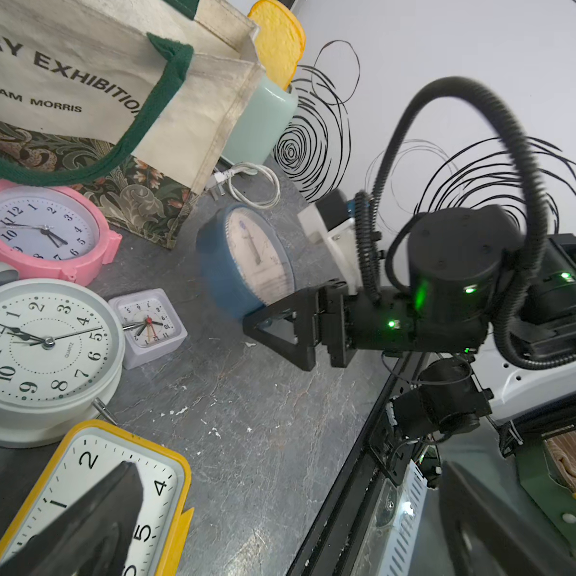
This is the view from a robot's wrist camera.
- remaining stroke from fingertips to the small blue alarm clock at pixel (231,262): 0.205 metres
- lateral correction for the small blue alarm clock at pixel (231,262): Left
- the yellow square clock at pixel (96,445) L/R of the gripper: Left
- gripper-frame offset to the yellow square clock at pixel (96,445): 0.143 metres to the left, 0.114 metres down and 0.102 metres forward
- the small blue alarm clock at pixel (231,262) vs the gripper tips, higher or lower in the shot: Higher
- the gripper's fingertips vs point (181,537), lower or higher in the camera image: Higher
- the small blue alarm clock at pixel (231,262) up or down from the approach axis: Down
